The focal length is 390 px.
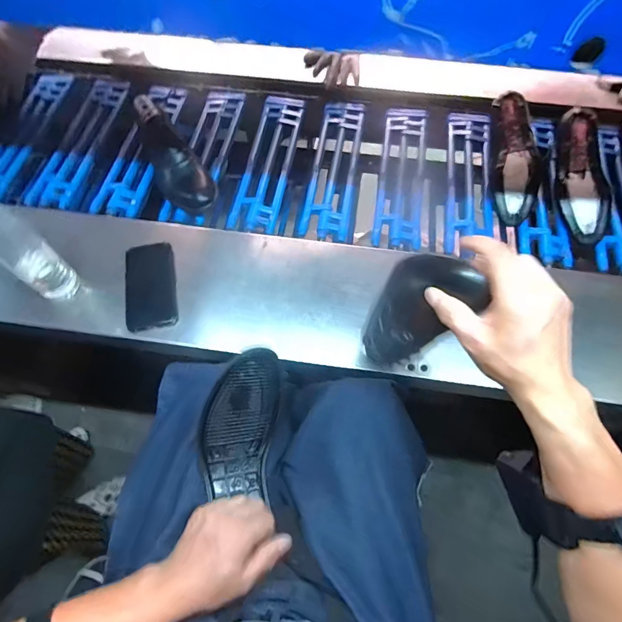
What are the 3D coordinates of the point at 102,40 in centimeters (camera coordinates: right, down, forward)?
(-65.5, -84.7, 127.9)

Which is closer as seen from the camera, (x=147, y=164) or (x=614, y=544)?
(x=614, y=544)

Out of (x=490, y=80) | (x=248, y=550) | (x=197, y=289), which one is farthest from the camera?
(x=490, y=80)

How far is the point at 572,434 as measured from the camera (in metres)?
0.28

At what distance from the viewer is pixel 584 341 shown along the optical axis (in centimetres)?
66.5

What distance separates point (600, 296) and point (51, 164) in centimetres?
114.3

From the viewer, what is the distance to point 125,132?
92.2 centimetres

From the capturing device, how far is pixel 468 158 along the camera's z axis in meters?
0.88

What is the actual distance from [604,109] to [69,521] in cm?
167.4

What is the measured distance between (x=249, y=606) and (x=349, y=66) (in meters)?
1.06

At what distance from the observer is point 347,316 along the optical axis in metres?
0.64

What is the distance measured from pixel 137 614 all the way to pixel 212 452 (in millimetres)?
167

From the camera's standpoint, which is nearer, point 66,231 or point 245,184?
point 66,231

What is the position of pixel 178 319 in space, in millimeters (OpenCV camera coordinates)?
(-218, 15, 655)

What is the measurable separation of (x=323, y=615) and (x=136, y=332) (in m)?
0.47

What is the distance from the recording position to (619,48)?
1.179 ft

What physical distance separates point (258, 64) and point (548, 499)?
172.7 centimetres

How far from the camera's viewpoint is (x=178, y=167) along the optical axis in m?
0.79

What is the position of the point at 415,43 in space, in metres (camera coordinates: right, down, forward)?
(0.101, -0.258, 0.383)

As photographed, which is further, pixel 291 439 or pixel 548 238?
pixel 548 238

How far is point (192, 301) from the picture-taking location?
2.192ft

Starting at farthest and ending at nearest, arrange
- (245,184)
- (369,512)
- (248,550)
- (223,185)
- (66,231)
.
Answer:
(223,185)
(245,184)
(66,231)
(369,512)
(248,550)

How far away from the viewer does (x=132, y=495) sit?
0.51m
